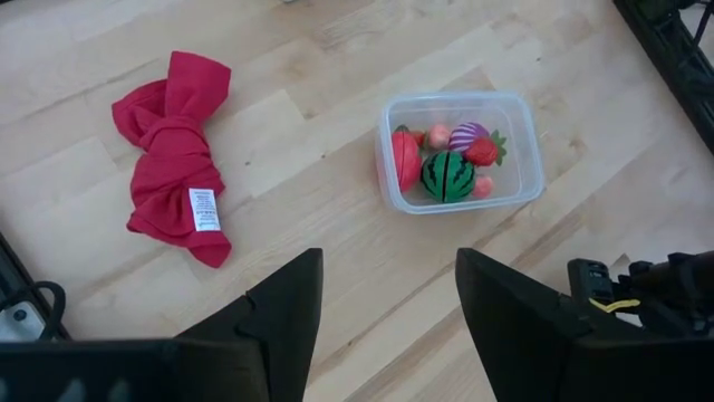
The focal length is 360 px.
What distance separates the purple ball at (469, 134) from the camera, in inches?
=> Close to 16.7 in.
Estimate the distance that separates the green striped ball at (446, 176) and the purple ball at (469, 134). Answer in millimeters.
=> It's about 72 mm.
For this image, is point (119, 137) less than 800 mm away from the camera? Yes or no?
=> Yes.
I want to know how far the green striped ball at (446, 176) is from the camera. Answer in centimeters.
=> It's 38.9 cm away.
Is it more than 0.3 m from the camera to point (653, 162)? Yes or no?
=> Yes.
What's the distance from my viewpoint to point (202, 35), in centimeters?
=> 40.7 cm.
